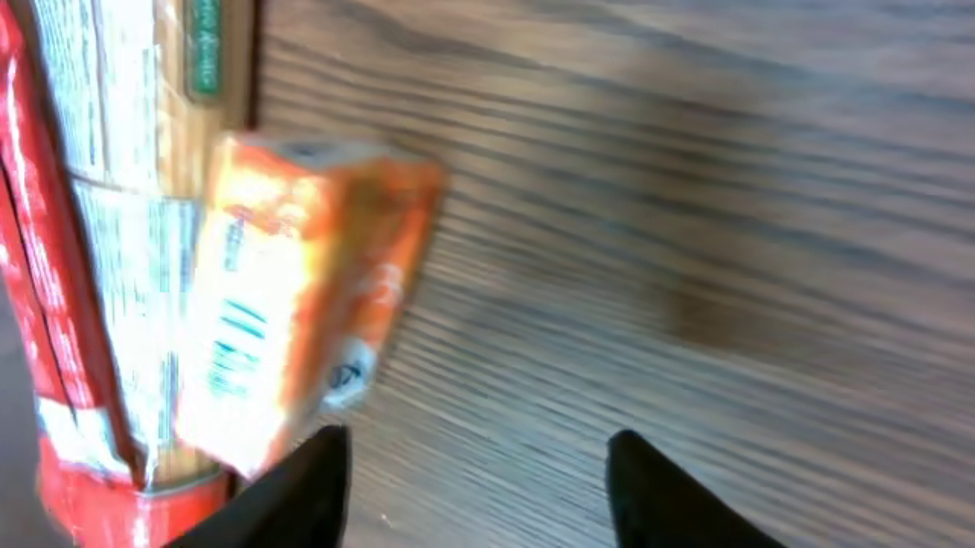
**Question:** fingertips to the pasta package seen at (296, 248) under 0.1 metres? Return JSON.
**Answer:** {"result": true}

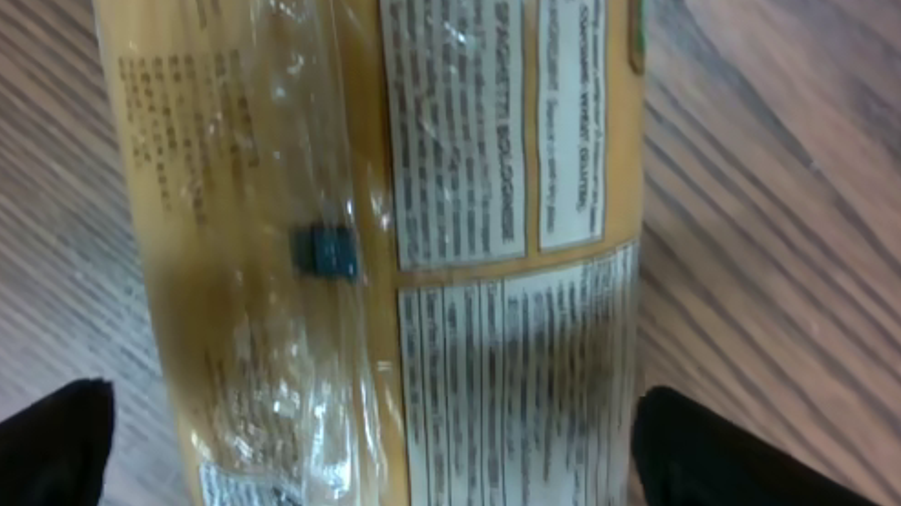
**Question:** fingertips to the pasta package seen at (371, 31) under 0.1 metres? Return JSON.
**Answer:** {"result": true}

